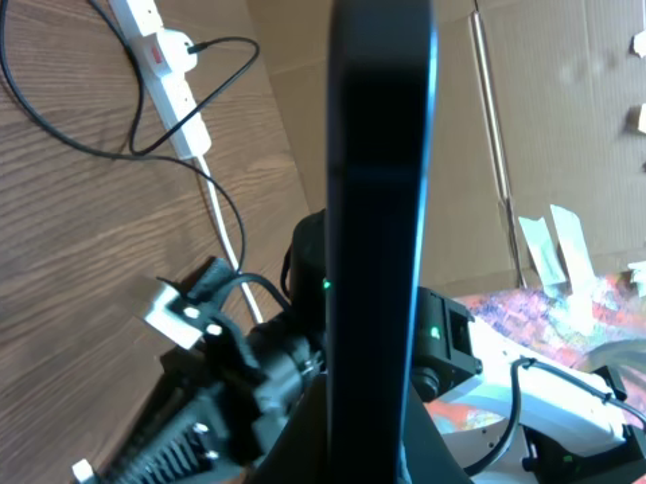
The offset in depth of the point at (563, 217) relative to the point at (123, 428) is 0.49 m.
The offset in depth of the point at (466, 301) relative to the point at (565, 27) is 0.21 m.
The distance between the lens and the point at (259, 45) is 0.93 m.
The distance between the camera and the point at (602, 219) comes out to 0.90 m.
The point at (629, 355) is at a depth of 1.00 m.
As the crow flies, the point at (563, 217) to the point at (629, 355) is 0.40 m.
